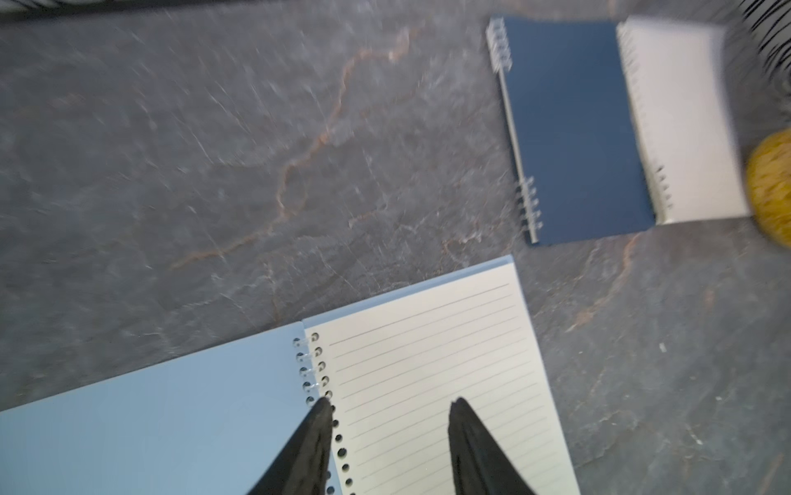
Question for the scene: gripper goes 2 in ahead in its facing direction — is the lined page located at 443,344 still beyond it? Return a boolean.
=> true
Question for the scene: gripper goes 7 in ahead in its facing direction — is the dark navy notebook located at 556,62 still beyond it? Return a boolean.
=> true
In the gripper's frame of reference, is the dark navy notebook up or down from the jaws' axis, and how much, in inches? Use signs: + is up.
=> 4.7
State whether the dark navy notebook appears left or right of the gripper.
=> right
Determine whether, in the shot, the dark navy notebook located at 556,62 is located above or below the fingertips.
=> above
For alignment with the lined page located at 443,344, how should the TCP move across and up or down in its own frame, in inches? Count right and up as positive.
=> 1.6, -2.9
